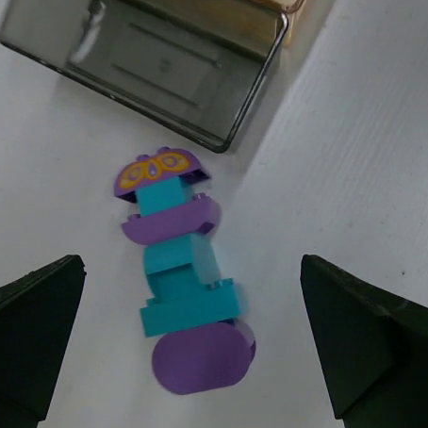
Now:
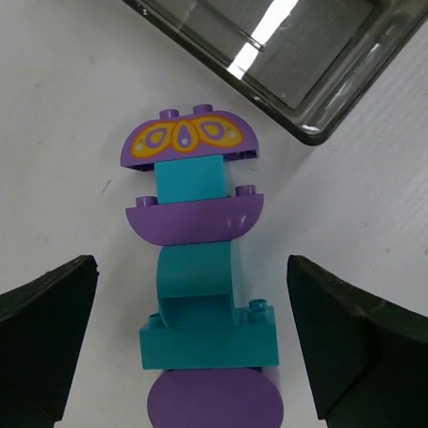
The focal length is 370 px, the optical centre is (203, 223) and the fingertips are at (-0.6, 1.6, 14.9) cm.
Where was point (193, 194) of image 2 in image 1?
[163, 206]
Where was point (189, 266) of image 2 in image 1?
[164, 253]
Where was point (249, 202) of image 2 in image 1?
[200, 203]
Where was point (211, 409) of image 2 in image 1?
[199, 359]
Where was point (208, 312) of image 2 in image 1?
[185, 286]
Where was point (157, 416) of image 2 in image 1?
[160, 371]
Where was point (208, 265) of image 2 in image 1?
[177, 251]
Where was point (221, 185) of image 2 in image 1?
[179, 196]
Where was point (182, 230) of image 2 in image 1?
[158, 231]
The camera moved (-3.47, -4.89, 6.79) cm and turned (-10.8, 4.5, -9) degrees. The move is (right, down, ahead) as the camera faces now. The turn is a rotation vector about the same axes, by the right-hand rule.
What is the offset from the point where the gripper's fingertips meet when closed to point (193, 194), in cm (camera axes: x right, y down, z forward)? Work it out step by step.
Same point in image 1: (163, 206)
Lens distortion: small
Corrected for the turn = (163, 206) rotated by (10.8, -4.5, 9) degrees = (141, 126)
Parallax in y = 126 − 194 = -68 px
Pixels from centre = 126 − 223 = -97 px
Depth = (focal length × move down − pixels from centre × move ahead) / parallax = (370 × (-4.89) − (-97) × 6.79) / (-68) = (-1809.3 − (-658.63)) / (-68) = -1150.67 / (-68) = 16.9 cm
Right of the camera = (x − centre x) × depth / focal length = (193 − 203) × 16.9 / 370 = -0.5 cm
Down from the camera = (y − centre y) × depth / focal length = (194 − 223) × 16.9 / 370 = -1.3 cm
Offset = (right, down, depth) − fingertips = (-0.5, -1.3, 16.9) − (-0.6, 1.6, 14.9) = (0.1, -2.9, 2.0) cm
Between the fingers? no
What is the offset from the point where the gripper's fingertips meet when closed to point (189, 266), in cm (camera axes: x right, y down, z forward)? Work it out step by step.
Same point in image 1: (164, 253)
Lens distortion: small
Corrected for the turn = (164, 253) rotated by (10.8, -4.5, 9) degrees = (135, 174)
Parallax in y = 174 − 266 = -92 px
Pixels from centre = 174 − 223 = -49 px
Depth = (focal length × move down − pixels from centre × move ahead) / parallax = (370 × (-4.89) − (-49) × 6.79) / (-92) = (-1809.3 − (-332.71)) / (-92) = -1476.59 / (-92) = 16.0 cm
Right of the camera = (x − centre x) × depth / focal length = (189 − 203) × 16.0 / 370 = -0.6 cm
Down from the camera = (y − centre y) × depth / focal length = (266 − 223) × 16.0 / 370 = 1.9 cm
Offset = (right, down, depth) − fingertips = (-0.6, 1.9, 16.0) − (-0.6, 1.6, 14.9) = (0.0, 0.3, 1.1) cm
Between the fingers? maybe
